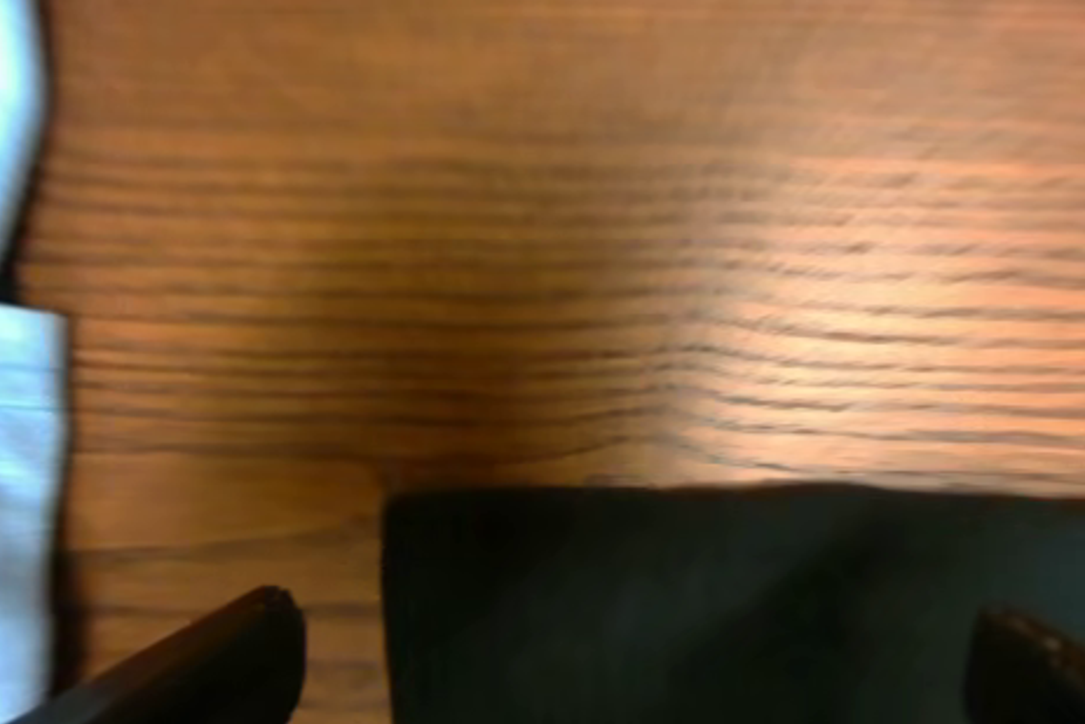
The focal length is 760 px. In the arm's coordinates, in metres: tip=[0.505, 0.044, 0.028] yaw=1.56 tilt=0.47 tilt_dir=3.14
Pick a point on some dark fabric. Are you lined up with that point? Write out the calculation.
Dark fabric: at (699, 633)
Where the gripper would land: (638, 559)
Gap right in the picture ≈ 0.010 m
Gap up in the picture ≈ -0.013 m
Picture right, in the arm's axes = (cos(yaw), sin(yaw)) = (cos(1.56), sin(1.56)) = (0.011, 1.000)
Picture up, in the arm's axes = (-sin(yaw), cos(yaw)) = (-1.000, 0.011)
Move = gap right × picture right + gap up × picture up = 0.010 × (0.011, 1.000) + (-0.013) × (-1.000, 0.011) = (0.013, 0.010) m
Goal = tip + move = (0.505, 0.044) + (0.013, 0.010) = (0.518, 0.054) m
Distance to move = √(0.013² + 0.010²) = 0.016 m
Lined up (within 0.02 m)? 0.016 < 0.02, so yes
